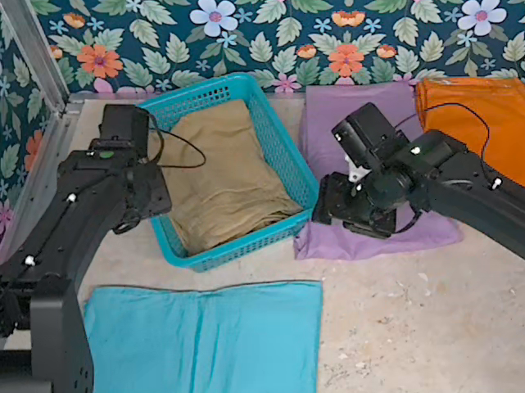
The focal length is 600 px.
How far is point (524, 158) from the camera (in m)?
1.105
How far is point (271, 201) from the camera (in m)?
1.000
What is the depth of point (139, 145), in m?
0.756
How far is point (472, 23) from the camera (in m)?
1.139
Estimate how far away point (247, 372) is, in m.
0.862
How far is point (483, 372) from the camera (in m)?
0.881
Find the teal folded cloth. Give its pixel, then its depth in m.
(233, 368), 0.862 m
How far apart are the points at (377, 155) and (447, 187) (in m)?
0.108
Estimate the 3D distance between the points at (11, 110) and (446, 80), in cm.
84.5
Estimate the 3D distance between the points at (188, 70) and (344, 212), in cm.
57.0
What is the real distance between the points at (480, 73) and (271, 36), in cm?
43.5
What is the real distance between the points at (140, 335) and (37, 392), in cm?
43.8
